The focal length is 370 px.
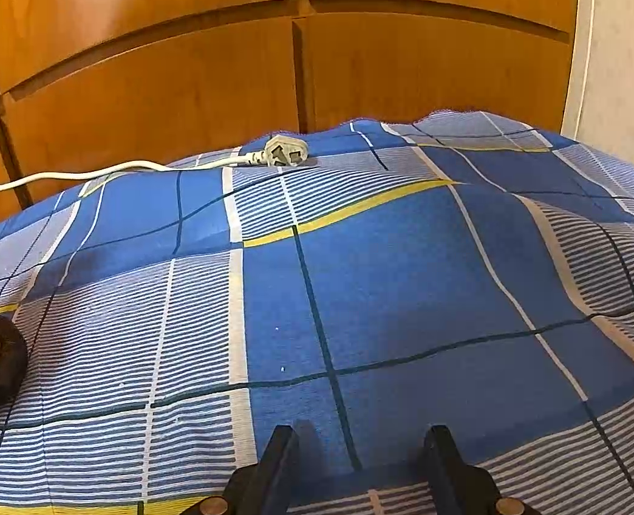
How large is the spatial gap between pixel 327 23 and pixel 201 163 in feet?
0.684

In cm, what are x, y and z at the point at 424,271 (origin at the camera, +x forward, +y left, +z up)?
(18.6, -5.5, -0.6)

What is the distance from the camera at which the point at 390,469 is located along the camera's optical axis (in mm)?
103

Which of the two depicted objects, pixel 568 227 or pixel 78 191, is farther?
pixel 78 191

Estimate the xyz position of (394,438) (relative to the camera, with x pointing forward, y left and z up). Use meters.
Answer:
(0.113, -0.025, -0.060)

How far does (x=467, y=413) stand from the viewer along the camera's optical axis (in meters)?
0.117

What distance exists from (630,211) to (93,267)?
1.452ft

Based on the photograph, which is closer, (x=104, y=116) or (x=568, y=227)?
(x=568, y=227)

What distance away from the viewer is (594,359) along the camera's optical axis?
0.126m

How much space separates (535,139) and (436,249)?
298 mm

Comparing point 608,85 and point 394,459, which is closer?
point 394,459

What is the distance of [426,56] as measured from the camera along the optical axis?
0.402m

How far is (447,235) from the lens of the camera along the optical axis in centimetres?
19.7

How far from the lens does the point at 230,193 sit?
0.253 metres

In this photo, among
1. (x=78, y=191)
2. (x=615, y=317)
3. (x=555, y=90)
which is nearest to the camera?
(x=615, y=317)

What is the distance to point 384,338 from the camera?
15.2 centimetres

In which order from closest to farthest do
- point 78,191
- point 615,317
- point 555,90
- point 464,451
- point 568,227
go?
point 464,451, point 615,317, point 568,227, point 78,191, point 555,90

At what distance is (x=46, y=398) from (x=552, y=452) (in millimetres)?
223

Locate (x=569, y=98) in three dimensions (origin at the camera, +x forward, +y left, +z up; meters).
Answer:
(0.448, -0.371, 0.274)

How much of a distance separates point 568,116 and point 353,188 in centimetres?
46.8

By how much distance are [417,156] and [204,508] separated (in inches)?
12.76

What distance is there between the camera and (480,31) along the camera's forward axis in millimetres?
389

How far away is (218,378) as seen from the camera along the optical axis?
0.466ft
